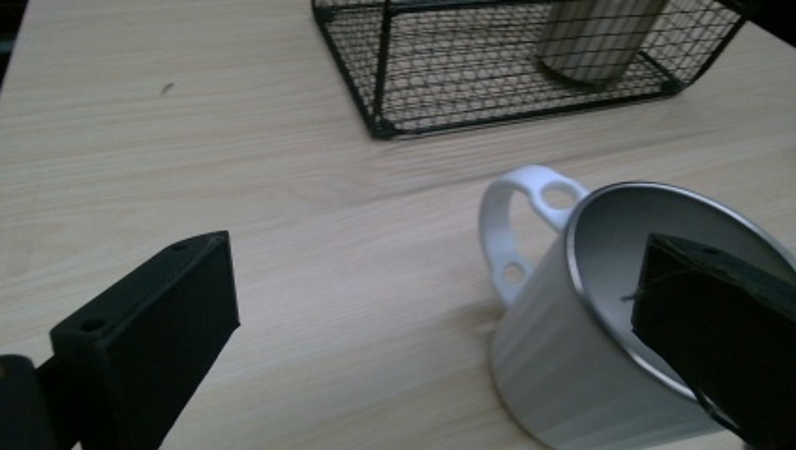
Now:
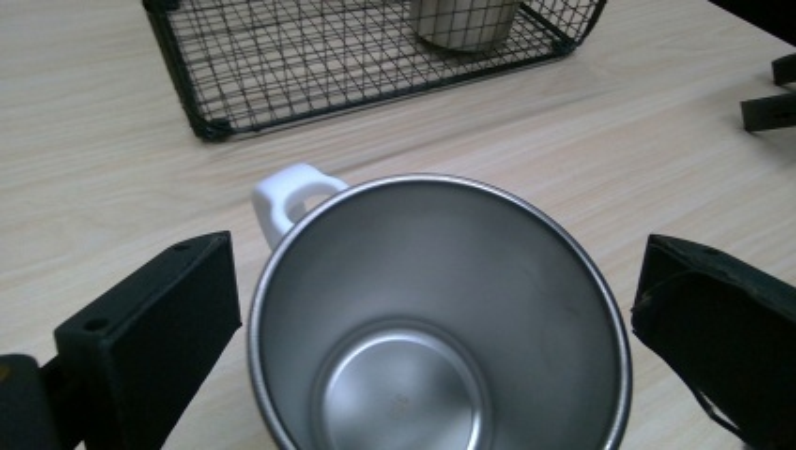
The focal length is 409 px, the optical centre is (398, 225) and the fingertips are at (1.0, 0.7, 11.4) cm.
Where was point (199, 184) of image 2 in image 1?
[376, 173]
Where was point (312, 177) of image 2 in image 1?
[556, 176]
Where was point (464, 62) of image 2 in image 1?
[586, 93]
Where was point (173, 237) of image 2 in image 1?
[360, 214]
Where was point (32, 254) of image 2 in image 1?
[252, 214]
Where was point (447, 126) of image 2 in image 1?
[575, 147]
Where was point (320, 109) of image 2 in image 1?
[469, 121]
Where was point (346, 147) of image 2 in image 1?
[492, 155]
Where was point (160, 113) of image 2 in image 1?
[334, 110]
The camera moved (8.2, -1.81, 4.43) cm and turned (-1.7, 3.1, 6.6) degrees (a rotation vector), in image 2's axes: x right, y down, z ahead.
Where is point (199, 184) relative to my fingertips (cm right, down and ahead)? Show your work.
In image 1: (376, 173)
Lens distortion: small
Corrected for the turn = (376, 173) rotated by (1.7, -3.1, -6.6) degrees = (347, 165)
Shift in x = 347 − 199 = 148 px
Pixels from centre = 347 − 398 = -51 px
Depth = (focal length × move right − pixels from centre × move ahead) ÷ shift = (409 × 8.2 − (-51) × 4.43) ÷ 148 = (3353.8 − (-225.93)) ÷ 148 = 3579.73 ÷ 148 = 24.2 cm
Right of the camera = (x − centre x) × depth ÷ focal length = (199 − 398) × 24.2 ÷ 409 = -11.8 cm
Down from the camera = (y − centre y) × depth ÷ focal length = (184 − 225) × 24.2 ÷ 409 = -2.4 cm
Offset = (right, down, depth) − fingertips = (-11.8, -2.4, 24.2) − (1.0, 0.7, 11.4) = (-12.8, -3.1, 12.8) cm
Between the fingers? no
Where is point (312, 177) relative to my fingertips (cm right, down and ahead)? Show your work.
In image 1: (556, 176)
Lens distortion: small
Corrected for the turn = (556, 176) rotated by (1.7, -3.1, -6.6) degrees = (525, 148)
Shift in x = 525 − 312 = 213 px
Pixels from centre = 525 − 398 = 127 px
Depth = (focal length × move right − pixels from centre × move ahead) ÷ shift = (409 × 8.2 − 127 × 4.43) ÷ 213 = (3353.8 − 562.61) ÷ 213 = 2791.19 ÷ 213 = 13.1 cm
Right of the camera = (x − centre x) × depth ÷ focal length = (312 − 398) × 13.1 ÷ 409 = -2.8 cm
Down from the camera = (y − centre y) × depth ÷ focal length = (177 − 225) × 13.1 ÷ 409 = -1.5 cm
Offset = (right, down, depth) − fingertips = (-2.8, -1.5, 13.1) − (1.0, 0.7, 11.4) = (-3.8, -2.2, 1.7) cm
Between the fingers? no
